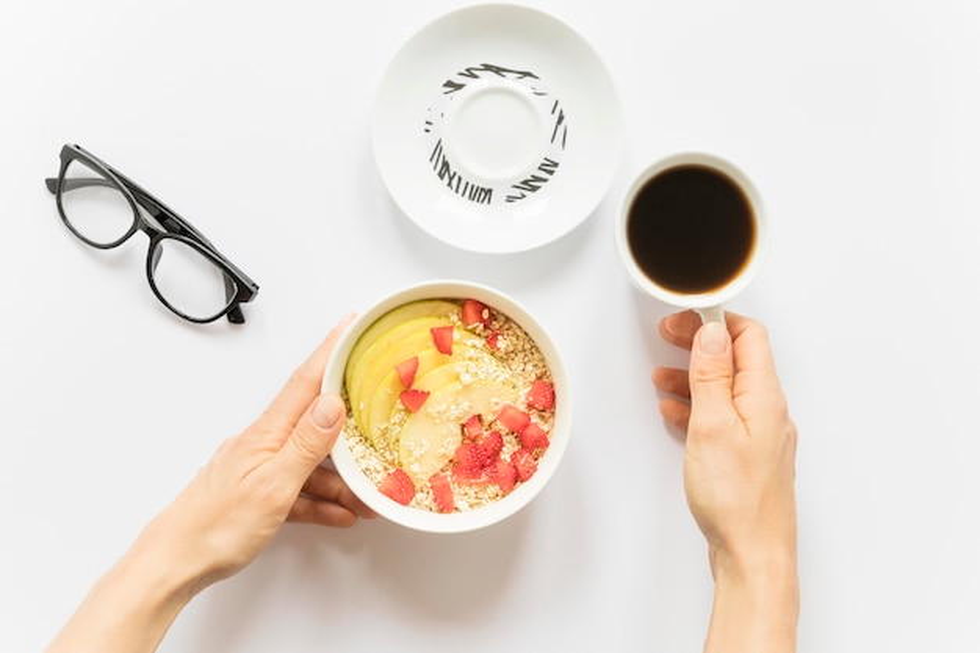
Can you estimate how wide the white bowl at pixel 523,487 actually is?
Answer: Best guess: 13.3 centimetres.
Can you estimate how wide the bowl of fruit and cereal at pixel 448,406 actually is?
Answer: Best guess: 13.5 centimetres.
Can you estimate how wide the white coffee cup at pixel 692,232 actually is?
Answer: Best guess: 8.3 centimetres.
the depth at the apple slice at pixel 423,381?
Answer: Close to 67.4 centimetres.
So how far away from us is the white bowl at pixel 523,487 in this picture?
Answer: It's roughly 67.2 centimetres from the lens.
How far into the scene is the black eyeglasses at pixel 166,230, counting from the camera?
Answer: About 73.5 centimetres from the camera.
